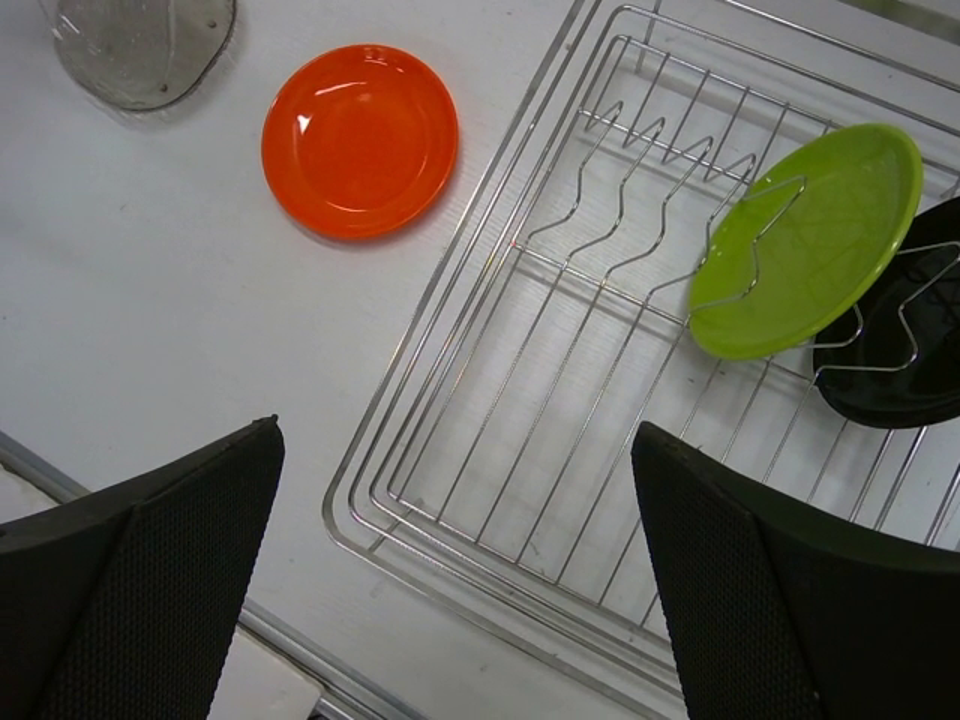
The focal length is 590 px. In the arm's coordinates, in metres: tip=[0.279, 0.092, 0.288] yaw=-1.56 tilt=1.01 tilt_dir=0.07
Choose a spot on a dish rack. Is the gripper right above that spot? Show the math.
Dish rack: at (482, 486)
Where the gripper would land: (511, 438)
Error right in the image ~ -0.020 m
Error up in the image ~ -0.034 m
Image right, in the arm's axes = (cos(yaw), sin(yaw)) = (cos(-1.56), sin(-1.56)) = (0.011, -1.000)
Image up, in the arm's axes = (-sin(yaw), cos(yaw)) = (1.000, 0.011)
Move = error right * image right + error up * image up = -0.020 * (0.011, -1.000) + (-0.034) * (1.000, 0.011) = (-0.034, 0.020) m
Target = tip + move = (0.279, 0.092) + (-0.034, 0.020) = (0.245, 0.112) m
Distance to move = sqrt((-0.034)**2 + 0.020**2) = 0.039 m
Lined up (within 0.02 m)? 0.039 >= 0.02, so no
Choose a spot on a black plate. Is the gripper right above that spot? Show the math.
Black plate: at (918, 396)
Where the gripper would land: (511, 438)
Error right in the image ~ 0.218 m
Error up in the image ~ 0.023 m
Image right, in the arm's axes = (cos(yaw), sin(yaw)) = (cos(-1.56), sin(-1.56)) = (0.011, -1.000)
Image up, in the arm's axes = (-sin(yaw), cos(yaw)) = (1.000, 0.011)
Move = error right * image right + error up * image up = 0.218 * (0.011, -1.000) + 0.023 * (1.000, 0.011) = (0.025, -0.218) m
Target = tip + move = (0.279, 0.092) + (0.025, -0.218) = (0.304, -0.126) m
Distance to move = sqrt(0.025**2 + (-0.218)**2) = 0.219 m
Lined up (within 0.02 m)? 0.219 >= 0.02, so no
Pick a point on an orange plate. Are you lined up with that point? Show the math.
Orange plate: at (357, 150)
Where the gripper would land: (511, 438)
Error right in the image ~ -0.117 m
Error up in the image ~ 0.218 m
Image right, in the arm's axes = (cos(yaw), sin(yaw)) = (cos(-1.56), sin(-1.56)) = (0.011, -1.000)
Image up, in the arm's axes = (-sin(yaw), cos(yaw)) = (1.000, 0.011)
Move = error right * image right + error up * image up = -0.117 * (0.011, -1.000) + 0.218 * (1.000, 0.011) = (0.217, 0.119) m
Target = tip + move = (0.279, 0.092) + (0.217, 0.119) = (0.496, 0.211) m
Distance to move = sqrt(0.217**2 + 0.119**2) = 0.247 m
Lined up (within 0.02 m)? 0.247 >= 0.02, so no
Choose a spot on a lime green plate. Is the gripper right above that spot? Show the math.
Lime green plate: at (848, 188)
Where the gripper would land: (511, 438)
Error right in the image ~ 0.190 m
Error up in the image ~ 0.137 m
Image right, in the arm's axes = (cos(yaw), sin(yaw)) = (cos(-1.56), sin(-1.56)) = (0.011, -1.000)
Image up, in the arm's axes = (-sin(yaw), cos(yaw)) = (1.000, 0.011)
Move = error right * image right + error up * image up = 0.190 * (0.011, -1.000) + 0.137 * (1.000, 0.011) = (0.139, -0.188) m
Target = tip + move = (0.279, 0.092) + (0.139, -0.188) = (0.418, -0.096) m
Distance to move = sqrt(0.139**2 + (-0.188)**2) = 0.234 m
Lined up (within 0.02 m)? 0.234 >= 0.02, so no
